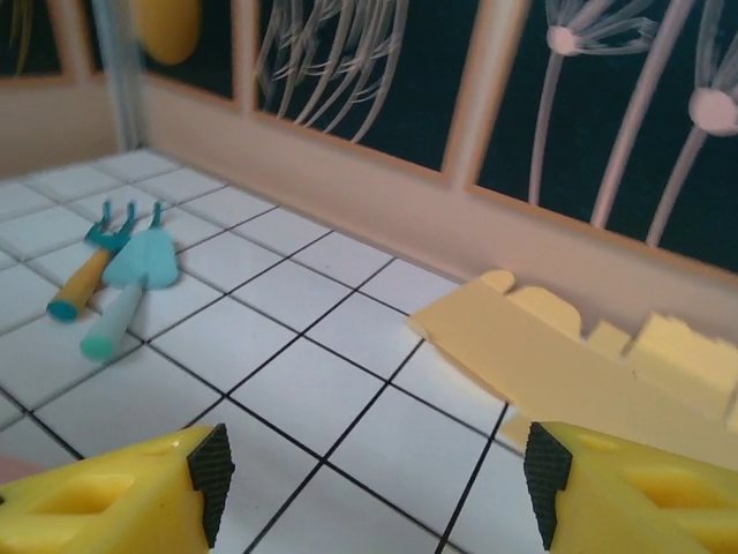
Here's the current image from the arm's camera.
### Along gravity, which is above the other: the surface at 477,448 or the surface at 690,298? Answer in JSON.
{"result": "surface at 690,298"}

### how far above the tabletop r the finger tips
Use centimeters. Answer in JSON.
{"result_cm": 22.2}

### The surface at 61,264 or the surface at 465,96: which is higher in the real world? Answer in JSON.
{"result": "surface at 465,96"}

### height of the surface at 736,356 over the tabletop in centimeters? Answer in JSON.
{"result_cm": 4.3}

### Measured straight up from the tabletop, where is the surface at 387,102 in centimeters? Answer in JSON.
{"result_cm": 17.4}

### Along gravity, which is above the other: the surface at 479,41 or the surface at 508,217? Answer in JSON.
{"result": "surface at 479,41"}

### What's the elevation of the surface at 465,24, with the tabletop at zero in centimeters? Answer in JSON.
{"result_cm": 27.3}

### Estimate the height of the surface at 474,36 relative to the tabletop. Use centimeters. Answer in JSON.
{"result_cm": 26.4}

